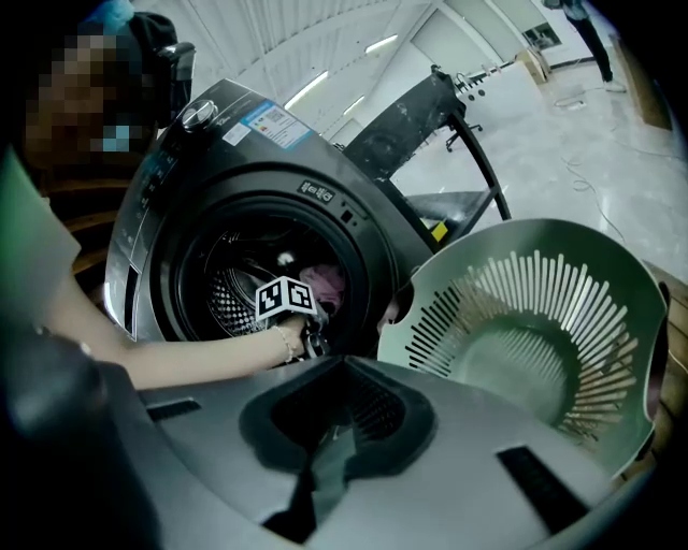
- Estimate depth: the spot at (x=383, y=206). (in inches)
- The spot at (x=383, y=206) sits about 11.2in away.
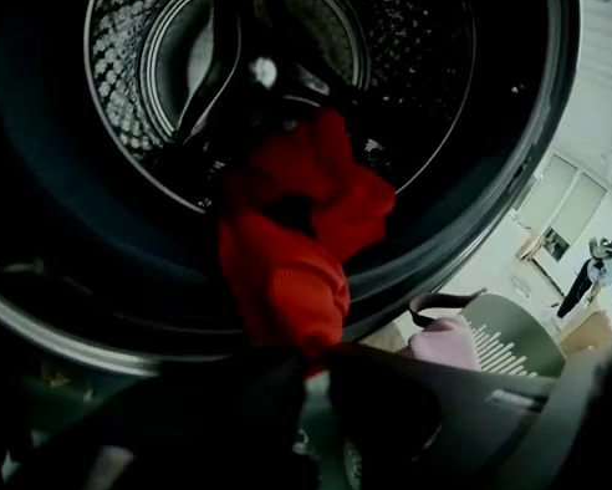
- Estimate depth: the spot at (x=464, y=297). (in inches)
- The spot at (x=464, y=297) sits about 7.4in away.
